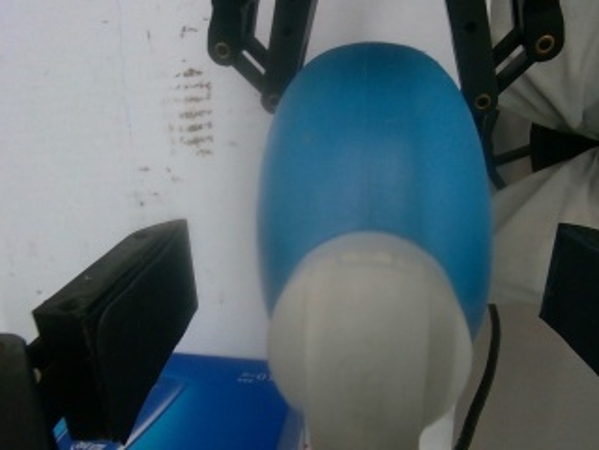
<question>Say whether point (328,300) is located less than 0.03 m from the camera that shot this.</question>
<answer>no</answer>
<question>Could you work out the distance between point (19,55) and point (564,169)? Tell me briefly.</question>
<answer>Approximately 0.583 m.</answer>
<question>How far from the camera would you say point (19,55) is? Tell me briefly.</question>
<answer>0.373 m.</answer>
